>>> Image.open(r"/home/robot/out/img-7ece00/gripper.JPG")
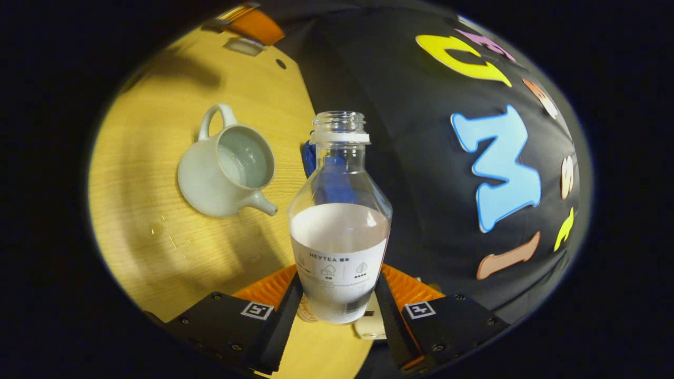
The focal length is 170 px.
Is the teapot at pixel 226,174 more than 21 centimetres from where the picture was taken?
no

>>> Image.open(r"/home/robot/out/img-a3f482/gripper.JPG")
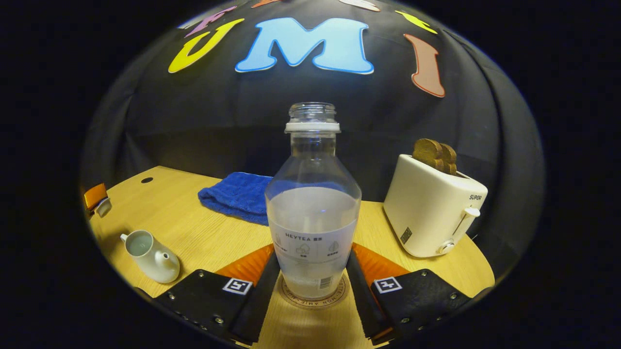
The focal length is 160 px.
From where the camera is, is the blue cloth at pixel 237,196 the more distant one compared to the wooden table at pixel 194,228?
yes

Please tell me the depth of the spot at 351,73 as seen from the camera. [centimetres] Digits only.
27.5

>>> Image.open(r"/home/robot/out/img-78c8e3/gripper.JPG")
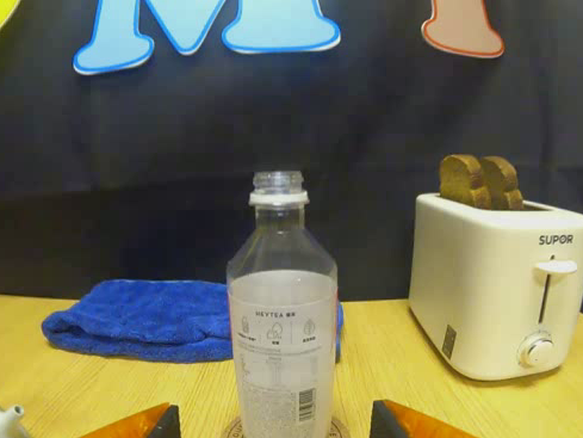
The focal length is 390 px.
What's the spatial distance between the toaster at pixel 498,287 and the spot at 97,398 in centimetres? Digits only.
34.1

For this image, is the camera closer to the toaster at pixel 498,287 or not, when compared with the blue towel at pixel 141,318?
yes

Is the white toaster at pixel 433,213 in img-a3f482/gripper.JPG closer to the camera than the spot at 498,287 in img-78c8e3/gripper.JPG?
yes

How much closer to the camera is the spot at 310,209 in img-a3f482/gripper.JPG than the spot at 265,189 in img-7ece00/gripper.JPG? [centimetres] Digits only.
14.4

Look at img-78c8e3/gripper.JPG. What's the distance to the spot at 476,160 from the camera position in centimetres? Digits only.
32.5

